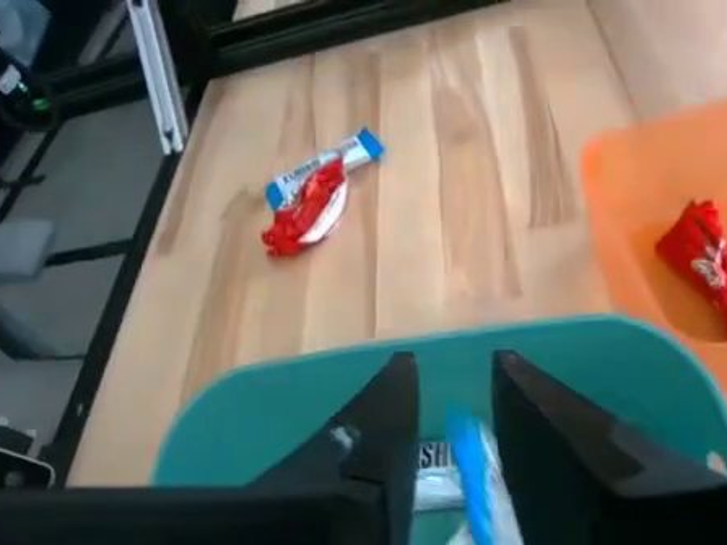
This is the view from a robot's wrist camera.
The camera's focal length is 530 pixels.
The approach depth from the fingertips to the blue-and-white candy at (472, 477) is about 81 mm.
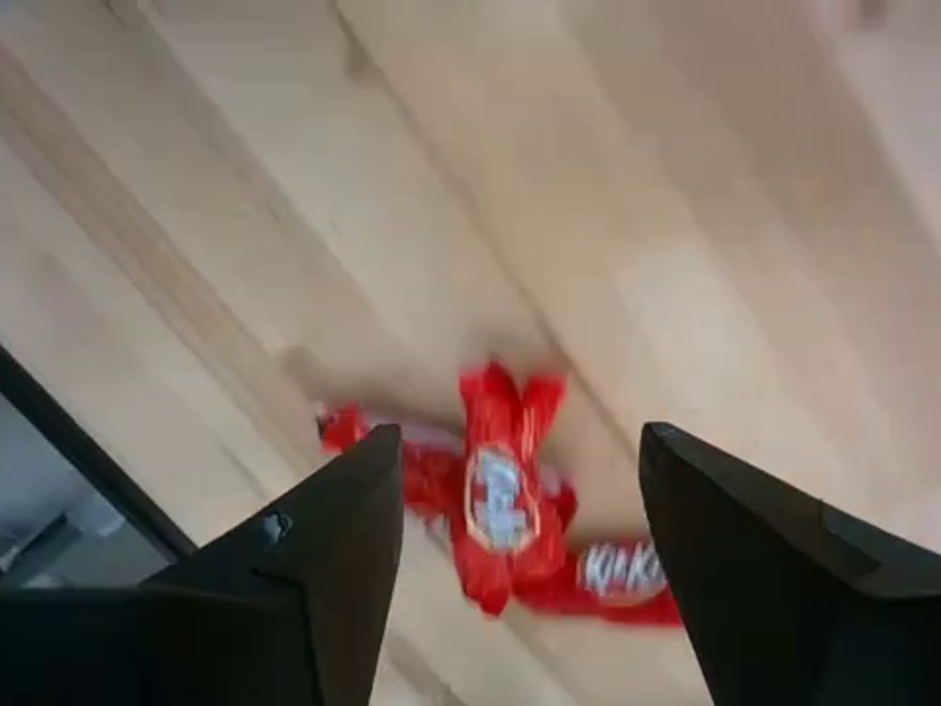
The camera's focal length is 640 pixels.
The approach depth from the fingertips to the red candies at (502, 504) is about 57 mm.
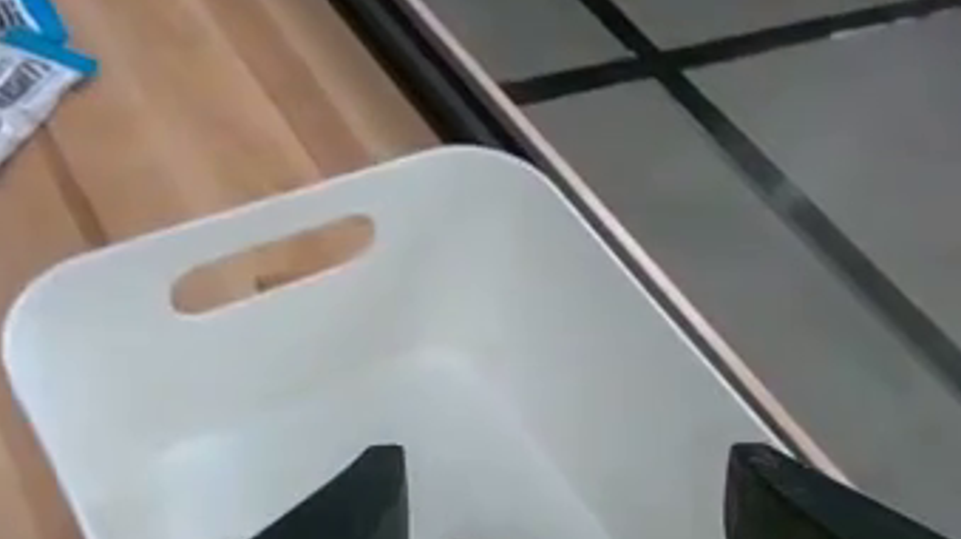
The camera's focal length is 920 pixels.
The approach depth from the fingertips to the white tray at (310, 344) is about 154 mm.
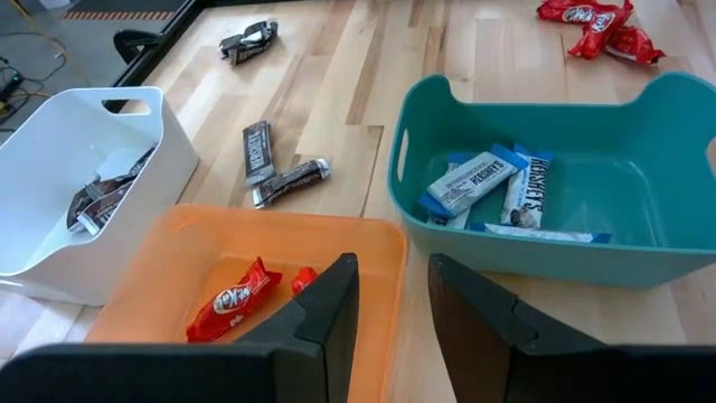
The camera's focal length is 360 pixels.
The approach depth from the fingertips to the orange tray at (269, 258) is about 155 mm.
